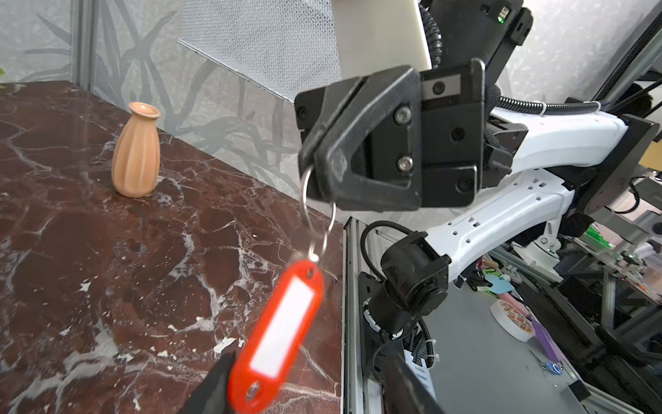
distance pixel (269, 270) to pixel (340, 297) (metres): 0.13
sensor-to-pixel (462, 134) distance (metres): 0.14
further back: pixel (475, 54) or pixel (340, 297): pixel (340, 297)
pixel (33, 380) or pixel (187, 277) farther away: pixel (187, 277)
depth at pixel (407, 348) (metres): 0.44
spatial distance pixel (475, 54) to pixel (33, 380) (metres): 0.41
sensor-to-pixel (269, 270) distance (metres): 0.43
